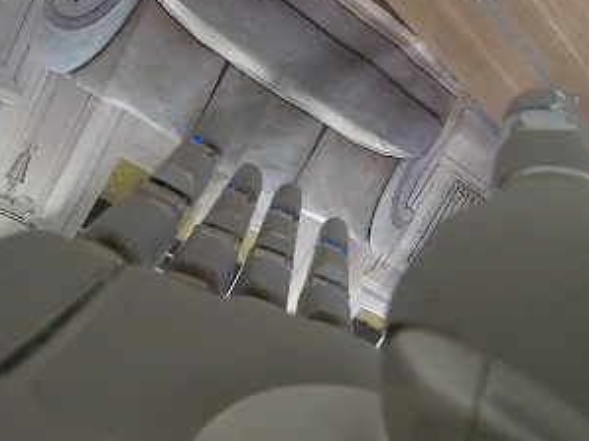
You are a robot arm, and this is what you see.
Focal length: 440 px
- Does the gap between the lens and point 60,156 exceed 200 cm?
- no
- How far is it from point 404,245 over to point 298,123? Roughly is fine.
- around 34 cm
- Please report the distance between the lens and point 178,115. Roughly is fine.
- around 74 cm
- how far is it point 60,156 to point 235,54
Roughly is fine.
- around 31 cm
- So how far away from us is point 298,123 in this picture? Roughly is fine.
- around 74 cm
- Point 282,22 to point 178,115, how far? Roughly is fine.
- around 22 cm
